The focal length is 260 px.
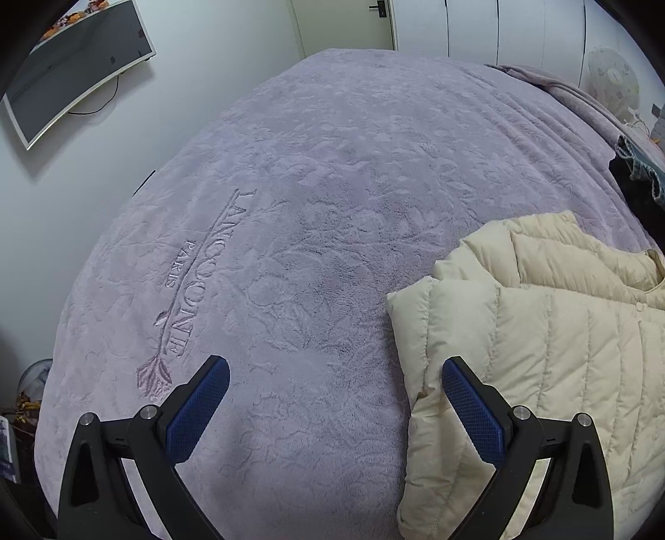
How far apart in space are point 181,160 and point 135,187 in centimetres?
80.7

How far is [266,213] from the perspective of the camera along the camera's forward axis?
24.5 cm

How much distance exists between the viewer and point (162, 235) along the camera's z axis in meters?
0.250

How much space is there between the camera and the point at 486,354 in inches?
4.47

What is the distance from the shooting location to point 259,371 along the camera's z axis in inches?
6.46

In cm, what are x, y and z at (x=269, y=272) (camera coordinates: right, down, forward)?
(-5.2, -0.9, 20.5)

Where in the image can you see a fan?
(614, 79)

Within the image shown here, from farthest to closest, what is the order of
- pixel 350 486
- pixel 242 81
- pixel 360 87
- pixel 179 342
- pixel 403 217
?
pixel 242 81, pixel 360 87, pixel 403 217, pixel 179 342, pixel 350 486

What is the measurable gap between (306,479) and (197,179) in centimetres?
36.8

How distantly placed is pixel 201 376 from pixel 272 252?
0.468 ft

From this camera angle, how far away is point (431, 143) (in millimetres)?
293

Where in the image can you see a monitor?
[79, 70]

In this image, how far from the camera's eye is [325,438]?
136 millimetres

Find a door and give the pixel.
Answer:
[344,25]

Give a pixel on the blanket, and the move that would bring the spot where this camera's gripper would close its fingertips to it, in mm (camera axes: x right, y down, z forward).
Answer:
(312, 187), offset (-22, -137, 127)

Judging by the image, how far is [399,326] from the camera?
5.41 inches

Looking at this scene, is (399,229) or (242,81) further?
(242,81)

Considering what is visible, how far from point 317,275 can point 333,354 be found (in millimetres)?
64

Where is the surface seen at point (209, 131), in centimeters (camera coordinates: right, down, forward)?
(-24.9, -30.6, 40.4)

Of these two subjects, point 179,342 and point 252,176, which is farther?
point 252,176

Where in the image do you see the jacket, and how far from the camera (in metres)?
[540,353], 0.108 metres

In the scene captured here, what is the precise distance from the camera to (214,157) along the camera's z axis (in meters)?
0.335
